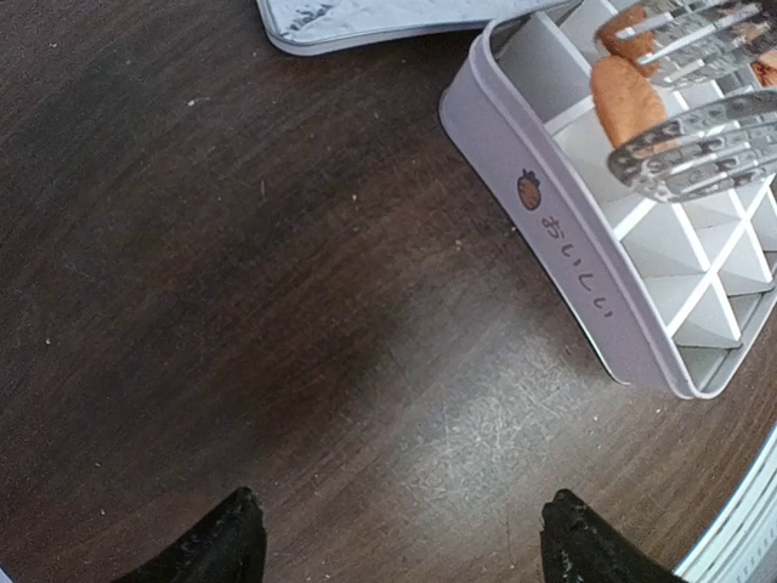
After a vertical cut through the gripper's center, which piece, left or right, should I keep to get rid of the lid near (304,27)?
right
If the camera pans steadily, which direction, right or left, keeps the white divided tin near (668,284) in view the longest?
right
